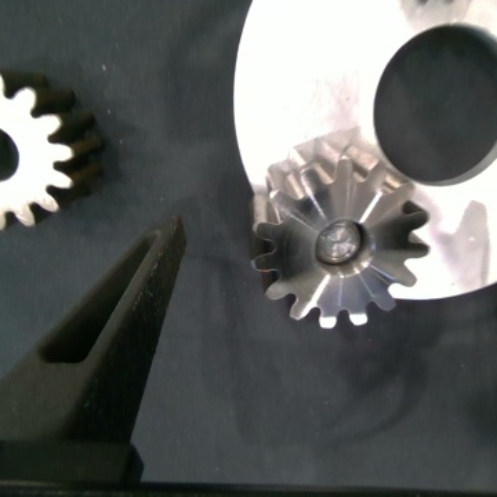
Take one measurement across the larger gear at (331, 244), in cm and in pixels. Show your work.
Real size ≈ 5.0 cm
Endpoints: (296, 317), (375, 158)
Apparent size = sqrt((375 - 296)^2 + (317 - 158)^2) = 178 px
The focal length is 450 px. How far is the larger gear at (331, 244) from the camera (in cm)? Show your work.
Depth = focal length * real size / apparent size = 450 * 5.0 / 178 = 12.6 cm
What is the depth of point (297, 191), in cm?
11.9
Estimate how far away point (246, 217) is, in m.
0.16
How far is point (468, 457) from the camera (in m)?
0.21
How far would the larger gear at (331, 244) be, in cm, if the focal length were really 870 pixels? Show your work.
Depth = focal length * real size / apparent size = 870 * 5.0 / 178 = 24.4 cm
